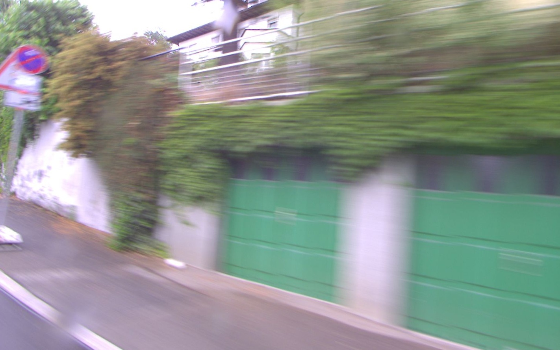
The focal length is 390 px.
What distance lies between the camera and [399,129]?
14.4ft

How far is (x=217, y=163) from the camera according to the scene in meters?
6.28

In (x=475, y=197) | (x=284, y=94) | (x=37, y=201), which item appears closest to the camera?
(x=475, y=197)

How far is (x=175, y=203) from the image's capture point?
269 inches

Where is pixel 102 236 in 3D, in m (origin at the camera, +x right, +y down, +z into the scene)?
(-3.59, 1.19, 8.00)

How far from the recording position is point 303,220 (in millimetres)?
5512

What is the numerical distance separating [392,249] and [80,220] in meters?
7.27

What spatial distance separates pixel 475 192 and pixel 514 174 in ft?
1.35

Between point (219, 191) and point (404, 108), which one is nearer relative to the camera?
point (404, 108)

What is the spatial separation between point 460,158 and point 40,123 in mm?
10748

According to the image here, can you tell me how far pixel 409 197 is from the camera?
4.62 m

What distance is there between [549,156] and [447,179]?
123cm

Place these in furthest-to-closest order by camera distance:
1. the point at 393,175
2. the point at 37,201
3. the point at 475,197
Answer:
1. the point at 37,201
2. the point at 393,175
3. the point at 475,197

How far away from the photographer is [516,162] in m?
3.96

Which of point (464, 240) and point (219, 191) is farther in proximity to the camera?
point (219, 191)

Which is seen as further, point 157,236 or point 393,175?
point 157,236

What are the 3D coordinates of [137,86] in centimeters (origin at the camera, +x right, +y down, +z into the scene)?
(-265, -158, 743)

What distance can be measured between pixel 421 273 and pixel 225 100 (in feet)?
12.9

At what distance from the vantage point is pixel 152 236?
23.3ft

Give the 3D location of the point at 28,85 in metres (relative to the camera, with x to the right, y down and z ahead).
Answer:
(-4.83, -1.65, 7.78)

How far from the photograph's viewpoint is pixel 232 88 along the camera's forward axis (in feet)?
21.0

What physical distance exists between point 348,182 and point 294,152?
3.13ft

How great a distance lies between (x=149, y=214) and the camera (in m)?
6.99
